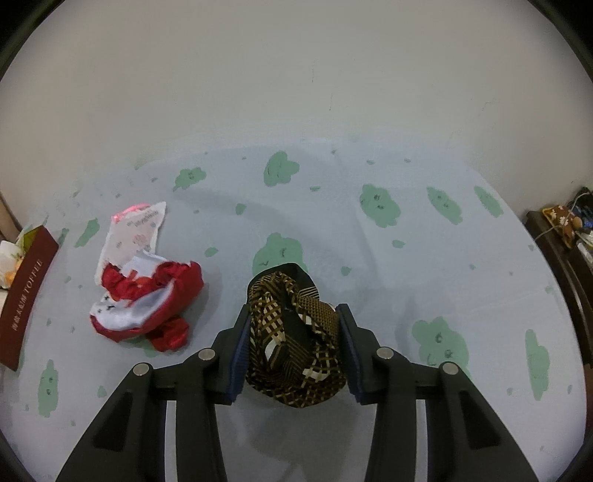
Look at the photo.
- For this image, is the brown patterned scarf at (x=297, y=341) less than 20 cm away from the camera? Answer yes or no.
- Yes
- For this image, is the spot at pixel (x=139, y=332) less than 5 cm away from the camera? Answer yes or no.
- No
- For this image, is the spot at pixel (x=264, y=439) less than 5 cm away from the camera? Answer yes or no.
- No
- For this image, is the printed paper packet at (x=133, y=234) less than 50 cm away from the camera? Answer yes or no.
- Yes
